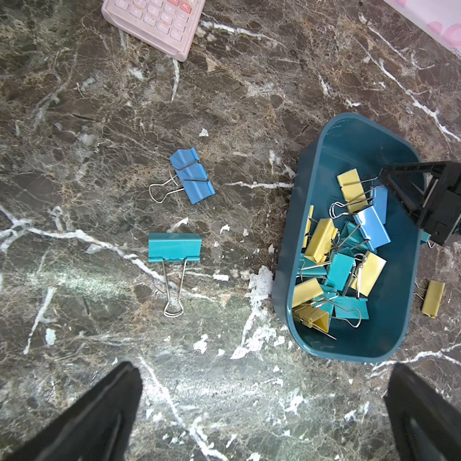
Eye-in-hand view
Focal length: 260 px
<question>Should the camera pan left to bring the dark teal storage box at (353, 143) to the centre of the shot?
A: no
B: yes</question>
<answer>A</answer>
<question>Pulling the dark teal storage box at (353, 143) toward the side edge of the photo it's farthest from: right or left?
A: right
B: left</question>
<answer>B</answer>
